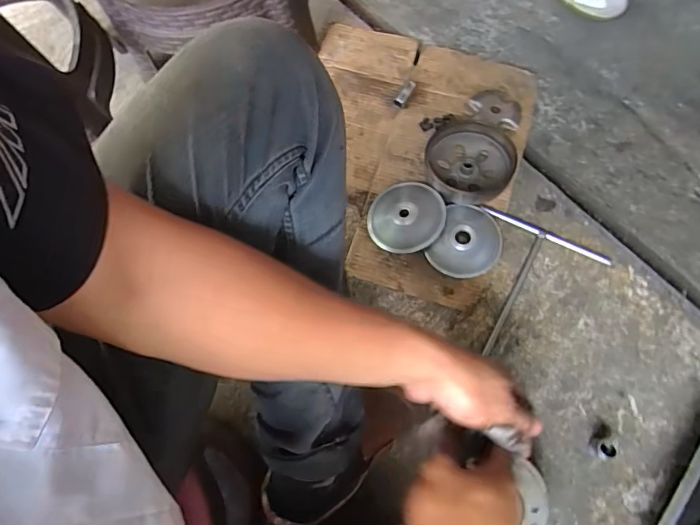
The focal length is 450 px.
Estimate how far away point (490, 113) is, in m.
0.706
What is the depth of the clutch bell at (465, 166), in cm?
67.6
